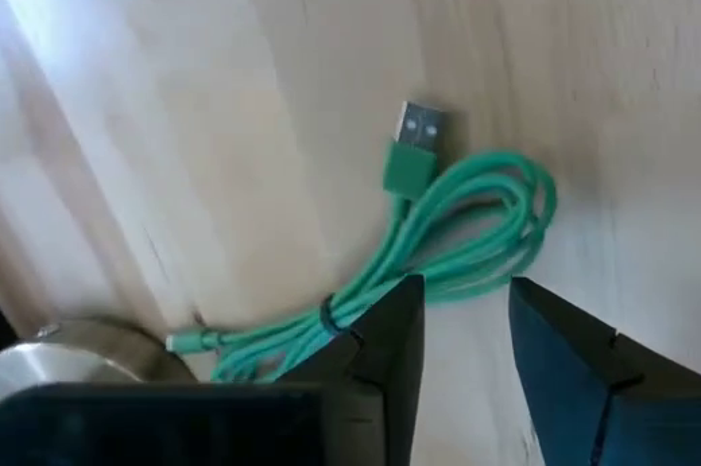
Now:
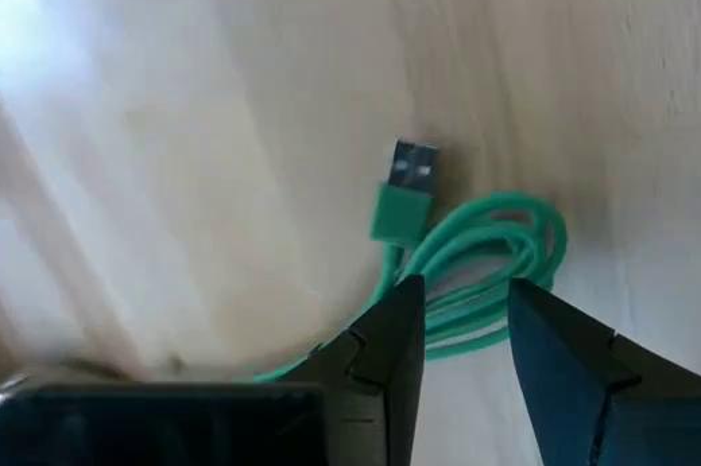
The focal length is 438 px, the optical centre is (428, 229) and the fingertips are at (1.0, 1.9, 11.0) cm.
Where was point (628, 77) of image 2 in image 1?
[616, 55]
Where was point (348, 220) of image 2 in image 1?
[360, 174]
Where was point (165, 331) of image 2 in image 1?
[187, 289]
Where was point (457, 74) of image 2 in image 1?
[464, 46]
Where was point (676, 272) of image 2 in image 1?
[655, 230]
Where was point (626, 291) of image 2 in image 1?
[611, 245]
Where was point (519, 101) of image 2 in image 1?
[519, 71]
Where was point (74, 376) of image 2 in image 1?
[98, 331]
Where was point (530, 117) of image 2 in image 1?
[529, 85]
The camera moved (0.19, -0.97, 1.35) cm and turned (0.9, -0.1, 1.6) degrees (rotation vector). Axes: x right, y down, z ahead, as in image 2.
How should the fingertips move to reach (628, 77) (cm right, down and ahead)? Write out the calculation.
Same point in image 1: (616, 55)
Lens distortion: small
With the camera's turn undone = (616, 55) rotated by (-0.9, 0.1, -1.6) degrees = (611, 58)
Parallax in y = 58 - 77 = -19 px
Pixels from centre = 58 - 229 = -171 px
Depth = (focal length · move down - pixels from centre · move ahead) / parallax = (438 · (-0.97) - (-171) · 1.35) / (-19) = (-424.86 - (-230.85)) / (-19) = -194.01 / (-19) = 10.2 cm
Right of the camera = (x - centre x) · depth / focal length = (628 - 428) · 10.2 / 438 = 4.7 cm
Down from the camera = (y - centre y) · depth / focal length = (77 - 229) · 10.2 / 438 = -3.5 cm
Offset = (right, down, depth) - fingertips = (4.7, -3.5, 10.2) - (1.0, 1.9, 11.0) = (3.7, -5.4, -0.8) cm
Would the fingertips close on that exact spot? no
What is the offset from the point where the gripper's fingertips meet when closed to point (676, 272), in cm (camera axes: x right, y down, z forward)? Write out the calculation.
Same point in image 1: (655, 230)
Lens distortion: small
With the camera's turn undone = (655, 230) rotated by (-0.9, 0.1, -1.6) degrees = (656, 231)
Parallax in y = 231 - 272 = -41 px
Pixels from centre = 231 - 229 = 2 px
Depth = (focal length · move down - pixels from centre · move ahead) / parallax = (438 · (-0.97) - 2 · 1.35) / (-41) = (-424.86 - 2.7) / (-41) = -427.56 / (-41) = 10.4 cm
Right of the camera = (x - centre x) · depth / focal length = (676 - 428) · 10.4 / 438 = 5.9 cm
Down from the camera = (y - centre y) · depth / focal length = (272 - 229) · 10.4 / 438 = 1.0 cm
Offset = (right, down, depth) - fingertips = (5.9, 1.0, 10.4) - (1.0, 1.9, 11.0) = (4.9, -0.9, -0.6) cm
Would the fingertips close on that exact spot? maybe
